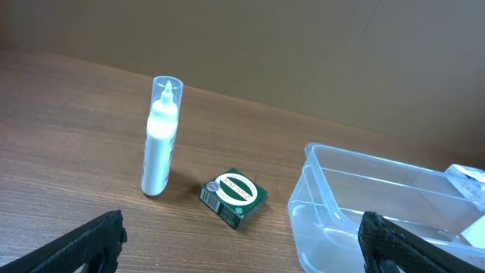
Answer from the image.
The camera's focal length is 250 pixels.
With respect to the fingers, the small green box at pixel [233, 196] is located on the left.
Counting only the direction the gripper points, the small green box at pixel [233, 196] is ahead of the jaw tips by 6.5 inches.
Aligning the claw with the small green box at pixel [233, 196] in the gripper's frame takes 0.5 inches to the left and 4.8 inches down.
